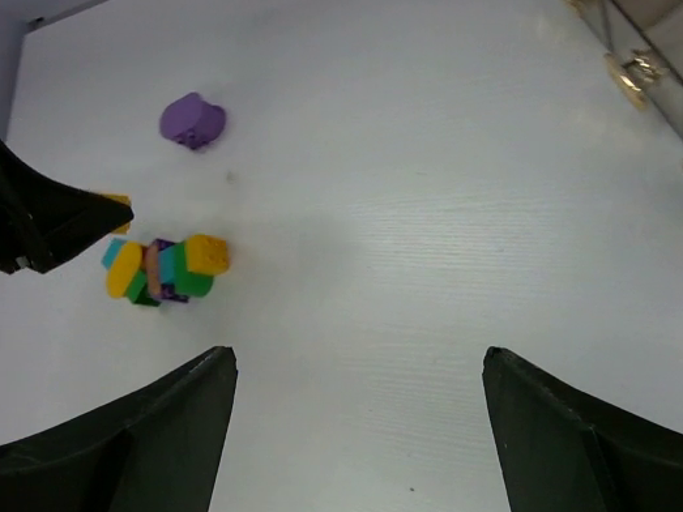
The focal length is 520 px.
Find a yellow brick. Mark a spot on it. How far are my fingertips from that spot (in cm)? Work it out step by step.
Where the fingertips would meet: pixel (357, 357), depth ≈ 14.9 cm
Yellow brick: pixel (206, 254), depth ≈ 46.1 cm
Forward = object depth - fingertip depth = 46.1 - 14.9 = 31.2 cm
Right of the fingertips ≈ -13.5 cm
Down from the fingertips ≈ -4.9 cm
Total distance = √(forward² + right² + down²) = √(31.2² + (-13.5)² + (-4.9)²) = 34.3 cm
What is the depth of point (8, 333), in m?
0.677
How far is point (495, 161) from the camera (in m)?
0.363
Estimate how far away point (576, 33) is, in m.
0.346
